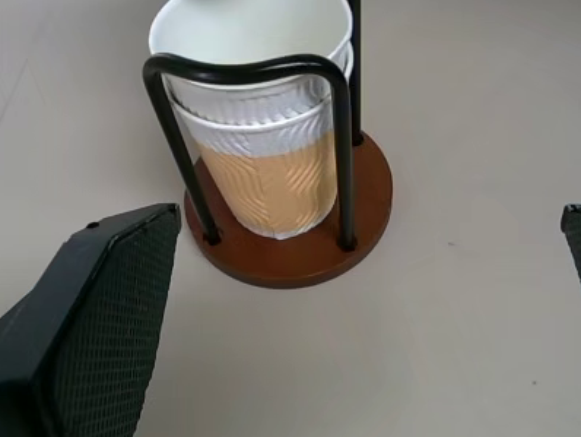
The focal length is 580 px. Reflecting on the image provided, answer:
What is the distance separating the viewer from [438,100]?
1.022 ft

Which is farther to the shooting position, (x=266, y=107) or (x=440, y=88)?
(x=440, y=88)

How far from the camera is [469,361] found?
235mm

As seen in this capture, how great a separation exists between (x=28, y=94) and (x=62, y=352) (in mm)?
323

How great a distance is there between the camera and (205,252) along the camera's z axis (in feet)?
0.841

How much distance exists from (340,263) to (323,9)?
4.06 inches

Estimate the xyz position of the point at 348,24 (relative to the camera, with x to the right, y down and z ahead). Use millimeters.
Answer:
(20, -67, 194)

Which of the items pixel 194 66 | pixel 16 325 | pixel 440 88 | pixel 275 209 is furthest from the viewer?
pixel 440 88

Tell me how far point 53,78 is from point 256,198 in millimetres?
199

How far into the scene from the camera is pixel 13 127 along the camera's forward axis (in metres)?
0.332

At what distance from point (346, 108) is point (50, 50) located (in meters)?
0.258

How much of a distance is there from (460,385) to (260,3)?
0.171m

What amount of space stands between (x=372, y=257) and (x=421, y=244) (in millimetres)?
23

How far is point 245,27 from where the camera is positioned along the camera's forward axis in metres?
0.227

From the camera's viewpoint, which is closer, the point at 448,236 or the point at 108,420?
the point at 108,420

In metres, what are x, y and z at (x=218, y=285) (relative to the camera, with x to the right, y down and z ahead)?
(-0.033, 0.030, 0.267)

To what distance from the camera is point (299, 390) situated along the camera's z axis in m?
0.238

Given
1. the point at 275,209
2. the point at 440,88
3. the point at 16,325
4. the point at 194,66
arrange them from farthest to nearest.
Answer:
the point at 440,88, the point at 275,209, the point at 194,66, the point at 16,325

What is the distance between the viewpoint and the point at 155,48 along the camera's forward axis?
20.0 cm

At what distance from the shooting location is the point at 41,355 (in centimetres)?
6.2

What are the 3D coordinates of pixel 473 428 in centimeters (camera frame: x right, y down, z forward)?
(7.0, 8.0, 22.3)

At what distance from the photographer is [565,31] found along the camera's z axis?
328mm
